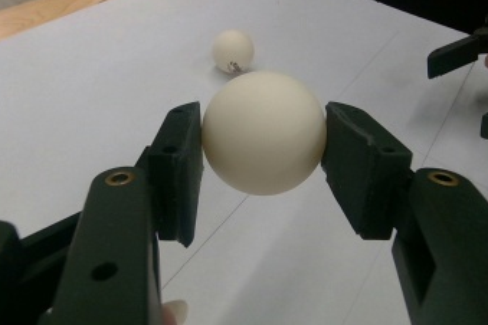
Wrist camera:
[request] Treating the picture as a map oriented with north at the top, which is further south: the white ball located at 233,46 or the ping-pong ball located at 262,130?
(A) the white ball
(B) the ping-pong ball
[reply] B
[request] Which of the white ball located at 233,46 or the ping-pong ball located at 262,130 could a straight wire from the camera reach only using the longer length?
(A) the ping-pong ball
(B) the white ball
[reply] B
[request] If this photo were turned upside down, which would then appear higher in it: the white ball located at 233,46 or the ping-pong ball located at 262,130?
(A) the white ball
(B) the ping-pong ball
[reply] B
